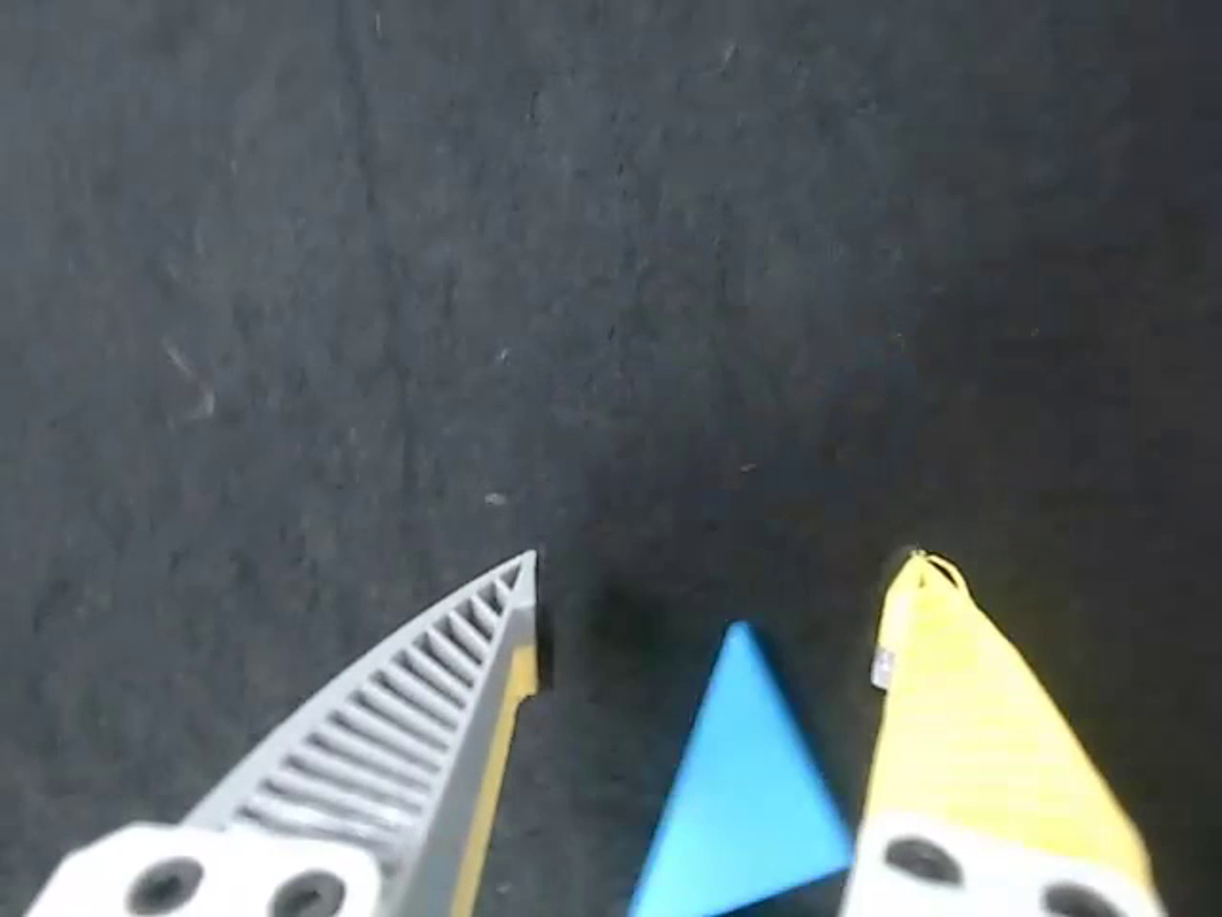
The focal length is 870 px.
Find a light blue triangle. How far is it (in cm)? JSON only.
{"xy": [743, 791], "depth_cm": 11.9}
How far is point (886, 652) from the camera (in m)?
0.112
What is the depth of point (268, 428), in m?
0.139
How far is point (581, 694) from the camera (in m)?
0.128
